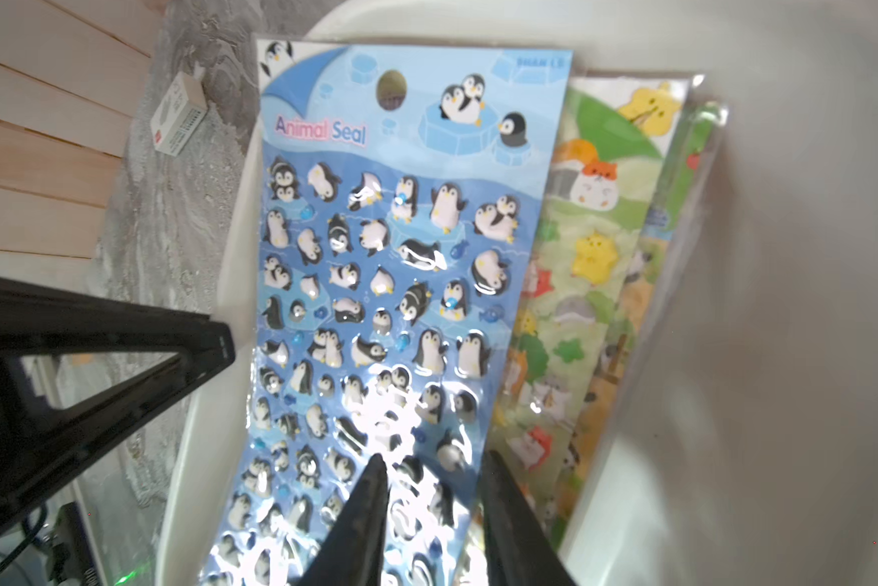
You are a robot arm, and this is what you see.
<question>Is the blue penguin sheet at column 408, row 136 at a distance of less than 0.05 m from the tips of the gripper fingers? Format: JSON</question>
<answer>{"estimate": false}</answer>
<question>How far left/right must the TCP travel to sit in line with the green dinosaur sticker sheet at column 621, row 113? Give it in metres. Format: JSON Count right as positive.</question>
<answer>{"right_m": 0.041}</answer>
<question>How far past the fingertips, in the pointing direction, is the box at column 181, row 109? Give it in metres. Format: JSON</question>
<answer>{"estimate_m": 0.223}</answer>
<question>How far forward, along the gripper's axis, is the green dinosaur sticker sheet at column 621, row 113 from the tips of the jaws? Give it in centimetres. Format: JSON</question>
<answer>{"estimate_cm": 2.4}</answer>
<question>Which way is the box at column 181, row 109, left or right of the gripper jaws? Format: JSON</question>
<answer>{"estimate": "left"}</answer>
